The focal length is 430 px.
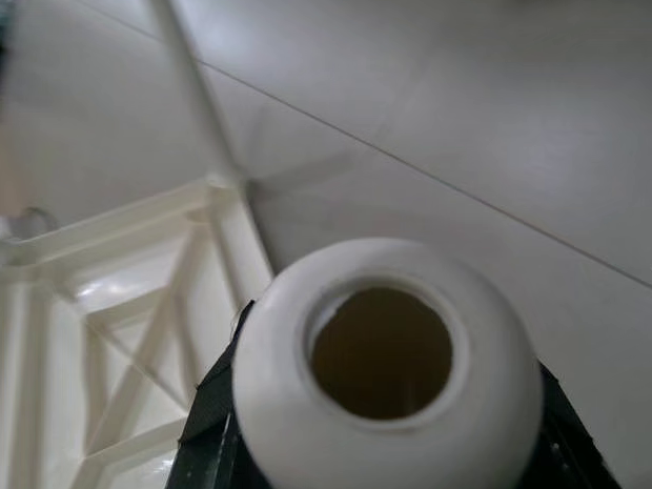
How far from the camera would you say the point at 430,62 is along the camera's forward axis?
0.470 metres

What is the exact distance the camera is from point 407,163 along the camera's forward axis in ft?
1.518

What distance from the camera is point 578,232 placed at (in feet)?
1.142

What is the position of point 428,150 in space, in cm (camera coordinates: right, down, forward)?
(10.7, -9.7, 44.9)

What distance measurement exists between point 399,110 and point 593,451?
1.493 ft

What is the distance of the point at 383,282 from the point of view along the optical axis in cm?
6.3

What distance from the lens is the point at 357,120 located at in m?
0.520

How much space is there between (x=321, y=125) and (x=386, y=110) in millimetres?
98

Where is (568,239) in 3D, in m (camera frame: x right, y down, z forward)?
(0.198, -0.004, 0.352)

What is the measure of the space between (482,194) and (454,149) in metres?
0.057

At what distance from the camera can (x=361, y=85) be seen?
0.527 m

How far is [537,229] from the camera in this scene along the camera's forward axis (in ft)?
1.208

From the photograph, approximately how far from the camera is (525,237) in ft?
1.224

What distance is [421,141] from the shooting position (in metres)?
0.457

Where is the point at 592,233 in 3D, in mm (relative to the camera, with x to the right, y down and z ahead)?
(211, -8, 342)

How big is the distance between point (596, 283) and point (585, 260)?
0.020m

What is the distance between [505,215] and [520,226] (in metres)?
0.018
